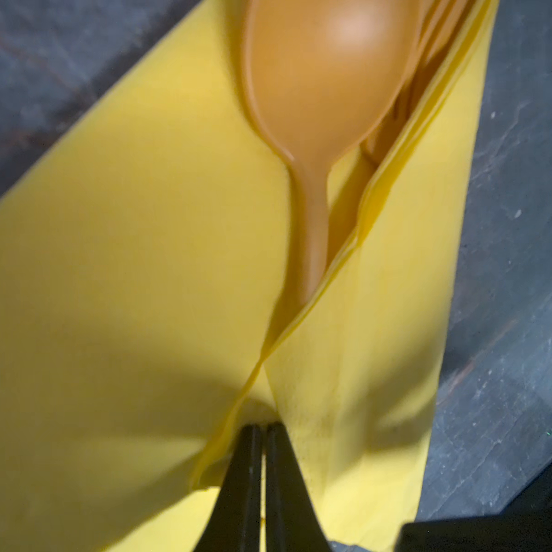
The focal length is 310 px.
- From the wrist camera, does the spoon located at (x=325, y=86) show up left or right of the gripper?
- right
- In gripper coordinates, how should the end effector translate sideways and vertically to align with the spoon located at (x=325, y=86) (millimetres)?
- right by 15 millimetres, then up by 90 millimetres
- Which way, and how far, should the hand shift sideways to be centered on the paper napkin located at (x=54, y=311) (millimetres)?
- left by 41 millimetres
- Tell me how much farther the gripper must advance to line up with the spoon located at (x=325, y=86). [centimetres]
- approximately 1.6 centimetres
